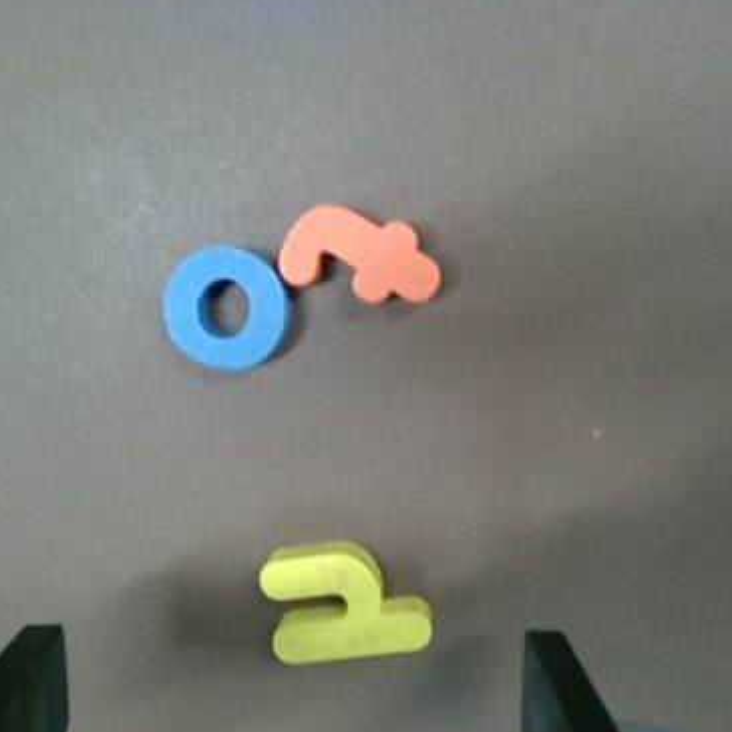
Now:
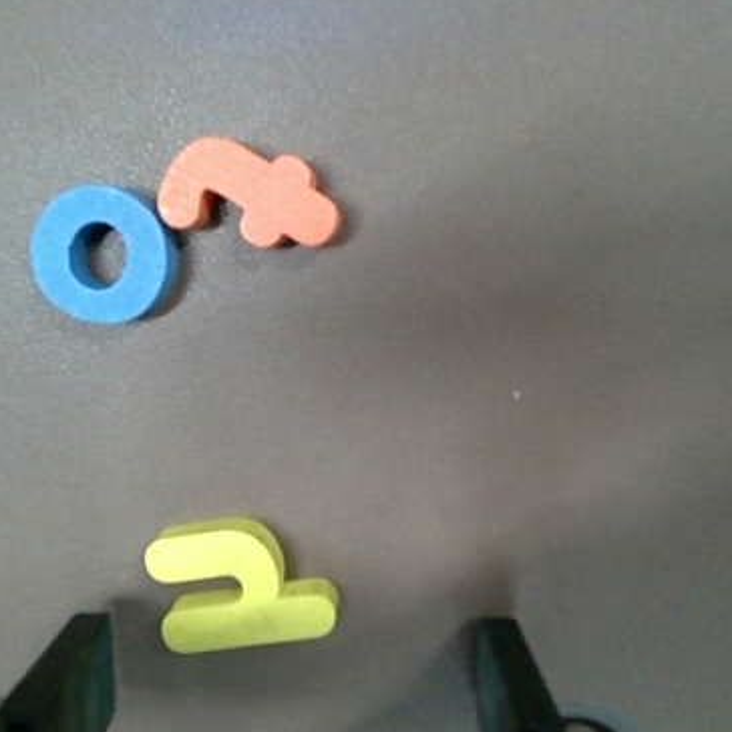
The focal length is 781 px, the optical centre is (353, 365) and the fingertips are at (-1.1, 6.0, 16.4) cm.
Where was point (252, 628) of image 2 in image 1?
[355, 642]
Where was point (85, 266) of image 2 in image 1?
[209, 316]
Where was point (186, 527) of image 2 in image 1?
[294, 550]
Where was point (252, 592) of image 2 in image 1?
[355, 609]
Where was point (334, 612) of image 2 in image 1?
[430, 627]
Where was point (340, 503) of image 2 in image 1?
[435, 529]
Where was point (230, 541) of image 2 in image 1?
[335, 563]
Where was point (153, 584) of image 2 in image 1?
[265, 601]
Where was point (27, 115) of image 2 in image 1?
[158, 182]
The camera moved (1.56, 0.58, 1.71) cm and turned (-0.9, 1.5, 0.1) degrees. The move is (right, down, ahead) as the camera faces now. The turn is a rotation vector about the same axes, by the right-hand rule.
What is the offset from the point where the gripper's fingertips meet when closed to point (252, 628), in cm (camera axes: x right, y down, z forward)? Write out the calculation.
Same point in image 1: (355, 642)
Lens distortion: small
Without the rotation = (355, 642) rotated by (0.9, -1.5, -0.1) degrees = (335, 628)
Shift in x = 335 - 252 = 83 px
Pixels from centre = 335 - 353 = -18 px
Depth = (focal length * move right - pixels from centre * move ahead) / shift = (781 * 1.56 - (-18) * 1.71) / 83 = (1218.36 - (-30.78)) / 83 = 1249.14 / 83 = 15.0 cm
Right of the camera = (x - centre x) * depth / focal length = (252 - 353) * 15.0 / 781 = -1.9 cm
Down from the camera = (y - centre y) * depth / focal length = (628 - 365) * 15.0 / 781 = 5.1 cm
Offset = (right, down, depth) - fingertips = (-1.9, 5.1, 15.0) - (-1.1, 6.0, 16.4) = (-0.8, -0.9, -1.4) cm
Between the fingers? maybe
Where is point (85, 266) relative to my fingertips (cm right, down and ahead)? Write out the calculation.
Same point in image 1: (209, 316)
Lens distortion: small
Without the rotation = (209, 316) rotated by (0.9, -1.5, -0.1) degrees = (187, 304)
Shift in x = 187 - 85 = 102 px
Pixels from centre = 187 - 353 = -166 px
Depth = (focal length * move right - pixels from centre * move ahead) / shift = (781 * 1.56 - (-166) * 1.71) / 102 = (1218.36 - (-283.86)) / 102 = 1502.22 / 102 = 14.7 cm
Right of the camera = (x - centre x) * depth / focal length = (85 - 353) * 14.7 / 781 = -5.0 cm
Down from the camera = (y - centre y) * depth / focal length = (266 - 365) * 14.7 / 781 = -1.9 cm
Offset = (right, down, depth) - fingertips = (-5.0, -1.9, 14.7) - (-1.1, 6.0, 16.4) = (-3.9, -7.9, -1.7) cm
Between the fingers? no
